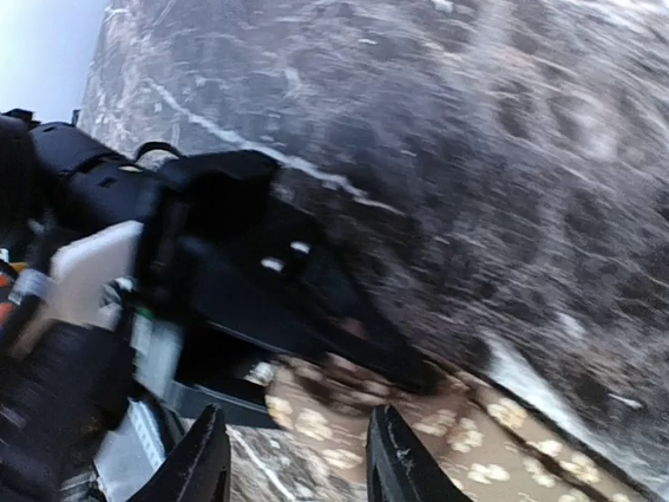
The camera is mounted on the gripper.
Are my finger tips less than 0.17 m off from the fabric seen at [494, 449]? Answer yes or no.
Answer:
Yes.
